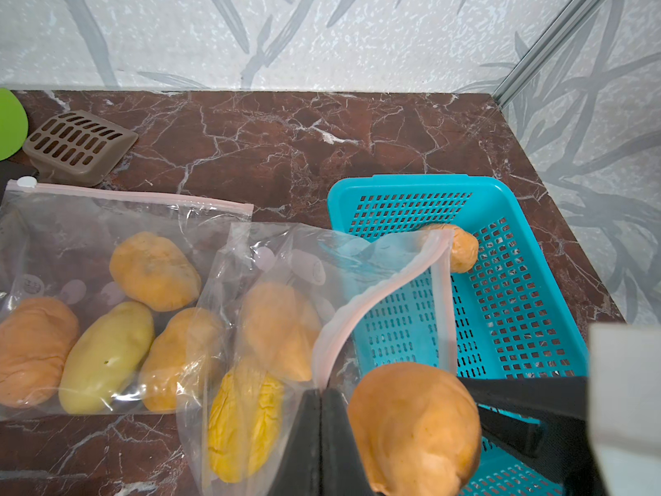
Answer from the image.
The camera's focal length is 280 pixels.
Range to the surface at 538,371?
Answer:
approximately 13.6in
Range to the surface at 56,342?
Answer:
approximately 9.0in
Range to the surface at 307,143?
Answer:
approximately 17.9in
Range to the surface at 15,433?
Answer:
approximately 9.4in
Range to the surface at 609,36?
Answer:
approximately 20.3in
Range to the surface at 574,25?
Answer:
approximately 21.6in
